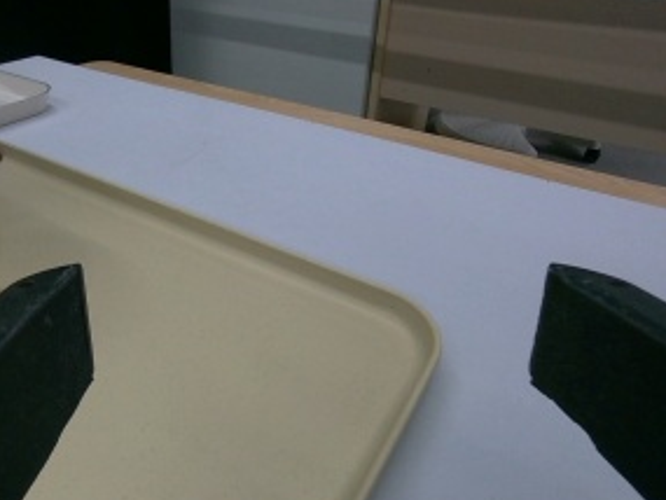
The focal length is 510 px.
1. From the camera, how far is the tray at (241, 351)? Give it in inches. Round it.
9
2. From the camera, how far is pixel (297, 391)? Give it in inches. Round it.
8
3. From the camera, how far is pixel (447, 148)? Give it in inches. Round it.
19
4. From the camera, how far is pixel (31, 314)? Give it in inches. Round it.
3
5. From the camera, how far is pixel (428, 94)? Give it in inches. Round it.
58
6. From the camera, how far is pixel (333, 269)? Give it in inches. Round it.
10
